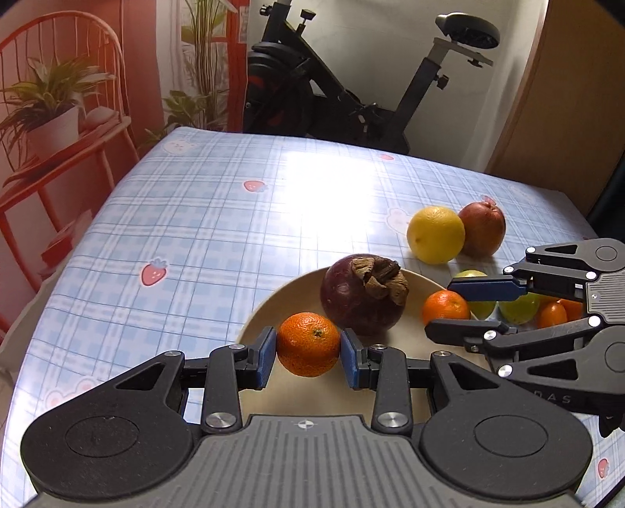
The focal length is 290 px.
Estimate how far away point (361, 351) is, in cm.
11.4
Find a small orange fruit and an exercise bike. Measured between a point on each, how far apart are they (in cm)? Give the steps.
Small orange fruit: pixel (309, 341), depth ≈ 14.2 cm
Exercise bike: pixel (283, 104), depth ≈ 103.0 cm
Offset in the image plane ≈ 67.8 cm
Depth offset = 103.0 − 14.2 = 88.8 cm
Total distance = √(offset in the image plane² + depth offset²) = √(67.8² + 88.8²) = 111.7 cm
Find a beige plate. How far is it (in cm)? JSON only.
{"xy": [289, 394], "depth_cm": 17.8}
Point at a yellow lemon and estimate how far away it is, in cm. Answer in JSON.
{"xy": [434, 235], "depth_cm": 24.3}
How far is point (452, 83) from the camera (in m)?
0.92
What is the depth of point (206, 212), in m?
0.29
